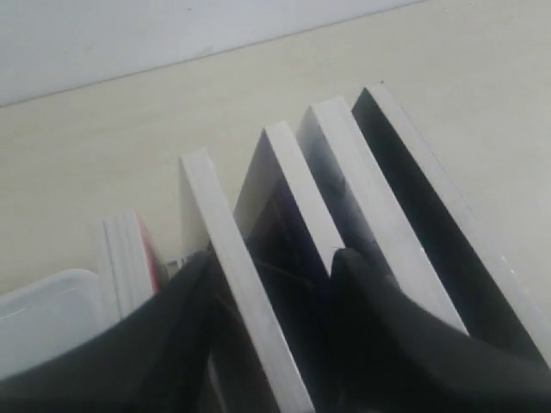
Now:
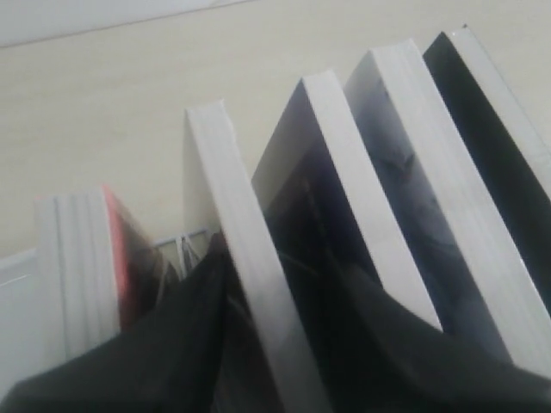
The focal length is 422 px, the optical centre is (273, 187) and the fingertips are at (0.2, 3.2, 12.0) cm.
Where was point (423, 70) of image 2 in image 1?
[351, 121]
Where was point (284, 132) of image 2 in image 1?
[257, 168]
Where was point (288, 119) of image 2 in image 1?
[259, 159]
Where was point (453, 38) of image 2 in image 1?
[373, 93]
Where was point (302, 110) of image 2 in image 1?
[267, 152]
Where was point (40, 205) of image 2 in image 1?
[94, 226]
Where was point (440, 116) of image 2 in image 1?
[366, 157]
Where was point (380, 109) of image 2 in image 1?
[323, 152]
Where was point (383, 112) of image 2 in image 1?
[325, 155]
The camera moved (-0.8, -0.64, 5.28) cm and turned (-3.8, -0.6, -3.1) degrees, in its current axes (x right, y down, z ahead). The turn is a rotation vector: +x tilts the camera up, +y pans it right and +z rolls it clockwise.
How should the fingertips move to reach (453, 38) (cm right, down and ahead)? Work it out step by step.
Same point in image 1: (373, 93)
Lens distortion: small
Without the rotation = (373, 93) rotated by (3.8, 0.6, 3.1) degrees = (385, 69)
Disparity in x = 385 − 453 = -68 px
Pixels from centre = 385 − 273 = 112 px
Depth = (focal length × move right − pixels from centre × move ahead) / disparity = (422 × (-0.8) − 112 × 5.28) / (-68) = (-337.6 − 591.36) / (-68) = -928.96 / (-68) = 13.7 cm
Right of the camera = (x − centre x) × depth / focal length = (453 − 273) × 13.7 / 422 = 5.8 cm
Down from the camera = (y − centre y) × depth / focal length = (38 − 187) × 13.7 / 422 = -4.8 cm
Offset = (right, down, depth) − fingertips = (5.8, -4.8, 13.7) − (0.2, 3.2, 12.0) = (5.6, -8.0, 1.7) cm
Is that point where the fingertips would close? no
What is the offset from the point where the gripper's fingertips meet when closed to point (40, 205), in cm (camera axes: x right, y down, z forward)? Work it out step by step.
Same point in image 1: (94, 226)
Lens distortion: small
Without the rotation = (94, 226) rotated by (3.8, 0.6, 3.1) degrees = (99, 188)
Disparity in x = 99 − 40 = 59 px
Pixels from centre = 99 − 273 = -174 px
Depth = (focal length × move right − pixels from centre × move ahead) / disparity = (422 × (-0.8) − (-174) × 5.28) / 59 = (-337.6 − (-918.72)) / 59 = 581.12 / 59 = 9.8 cm
Right of the camera = (x − centre x) × depth / focal length = (40 − 273) × 9.8 / 422 = -5.4 cm
Down from the camera = (y − centre y) × depth / focal length = (205 − 187) × 9.8 / 422 = 0.4 cm
Offset = (right, down, depth) − fingertips = (-5.4, 0.4, 9.8) − (0.2, 3.2, 12.0) = (-5.6, -2.8, -2.2) cm
Is that point where the fingertips would close? no
